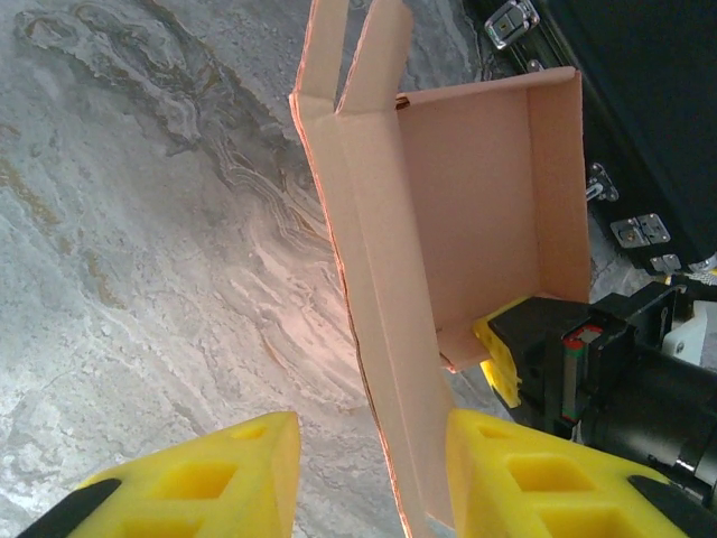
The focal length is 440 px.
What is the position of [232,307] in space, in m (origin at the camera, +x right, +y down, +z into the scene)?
(-0.077, 0.022, 0.256)

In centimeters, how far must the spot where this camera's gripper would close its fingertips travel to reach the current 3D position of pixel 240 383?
17.8

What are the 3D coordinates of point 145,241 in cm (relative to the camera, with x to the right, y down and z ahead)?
(-12.1, -1.6, 24.1)

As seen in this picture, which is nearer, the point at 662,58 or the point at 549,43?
the point at 549,43

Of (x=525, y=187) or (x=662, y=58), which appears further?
(x=662, y=58)

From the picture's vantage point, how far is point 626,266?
0.39 meters

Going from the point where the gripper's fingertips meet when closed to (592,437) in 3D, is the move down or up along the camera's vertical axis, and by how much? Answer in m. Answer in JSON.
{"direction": "down", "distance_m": 0.040}

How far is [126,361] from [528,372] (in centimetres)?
20.8

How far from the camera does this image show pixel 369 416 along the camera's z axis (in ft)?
0.92

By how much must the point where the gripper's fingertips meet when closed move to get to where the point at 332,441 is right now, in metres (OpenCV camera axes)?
(-0.021, 0.071, 0.178)

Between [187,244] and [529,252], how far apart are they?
21.4 cm

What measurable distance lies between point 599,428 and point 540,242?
13.3 centimetres

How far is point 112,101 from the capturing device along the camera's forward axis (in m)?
0.24

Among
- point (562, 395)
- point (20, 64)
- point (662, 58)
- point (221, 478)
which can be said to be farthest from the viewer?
point (662, 58)

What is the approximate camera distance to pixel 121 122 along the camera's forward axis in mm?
243

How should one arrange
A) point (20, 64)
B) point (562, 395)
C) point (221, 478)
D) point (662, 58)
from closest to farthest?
point (221, 478)
point (562, 395)
point (20, 64)
point (662, 58)

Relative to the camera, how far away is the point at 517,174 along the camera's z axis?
10.84 inches

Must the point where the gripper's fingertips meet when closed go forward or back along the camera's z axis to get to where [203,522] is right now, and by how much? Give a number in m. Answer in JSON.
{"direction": "back", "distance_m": 0.037}

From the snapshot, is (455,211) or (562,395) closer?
(562,395)

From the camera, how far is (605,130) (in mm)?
327

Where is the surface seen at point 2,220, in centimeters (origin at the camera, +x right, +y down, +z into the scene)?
(-18.0, -2.5, 21.7)

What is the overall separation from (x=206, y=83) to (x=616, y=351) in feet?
0.86

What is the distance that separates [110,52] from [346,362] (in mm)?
227

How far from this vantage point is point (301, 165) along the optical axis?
0.925 feet

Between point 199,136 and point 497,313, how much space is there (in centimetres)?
20.4

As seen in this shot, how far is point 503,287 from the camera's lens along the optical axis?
0.29m

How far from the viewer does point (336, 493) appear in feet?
0.88
